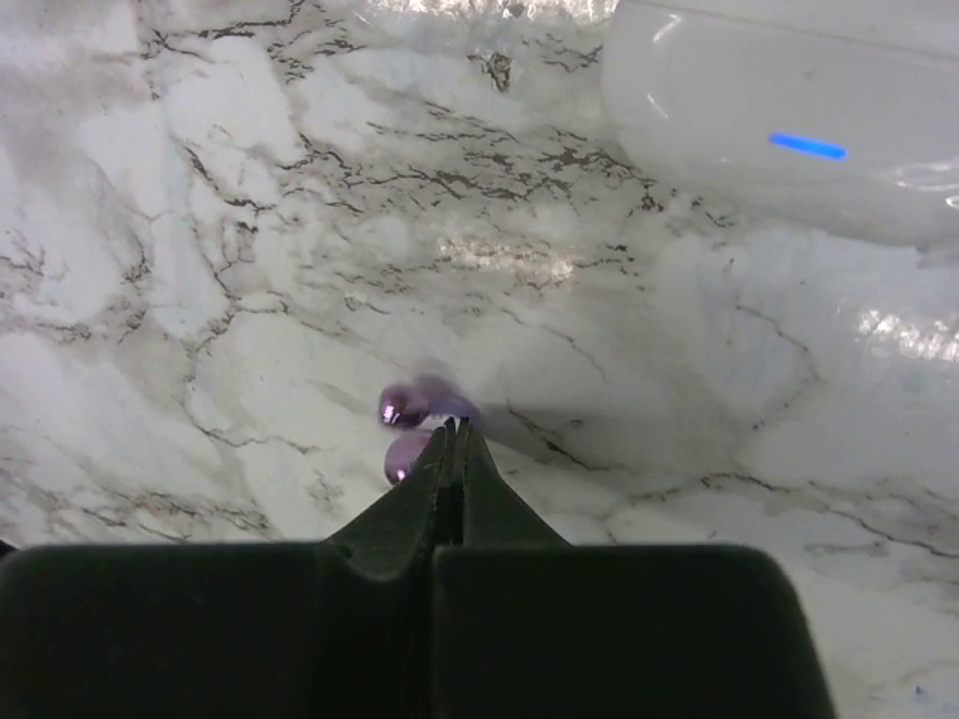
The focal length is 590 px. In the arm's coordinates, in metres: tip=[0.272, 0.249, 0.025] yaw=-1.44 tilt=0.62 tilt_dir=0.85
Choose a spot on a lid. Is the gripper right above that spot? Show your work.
Lid: pixel (923, 26)
Spot straight below the gripper: (476, 422)
Offset right in the image ≈ 0.075 m
Offset up in the image ≈ 0.087 m
Image right, in the arm's axes = (cos(yaw), sin(yaw)) = (cos(-1.44), sin(-1.44)) = (0.130, -0.991)
Image up, in the arm's axes = (-sin(yaw), cos(yaw)) = (0.991, 0.130)
Move = offset right × image right + offset up × image up = 0.075 × (0.130, -0.991) + 0.087 × (0.991, 0.130) = (0.096, -0.063) m
Target = tip + move = (0.272, 0.249) + (0.096, -0.063) = (0.368, 0.186) m
Length of the move = √(0.096² + (-0.063)²) = 0.115 m
Lined up (within 0.02 m)? 0.115 ≥ 0.02, so no
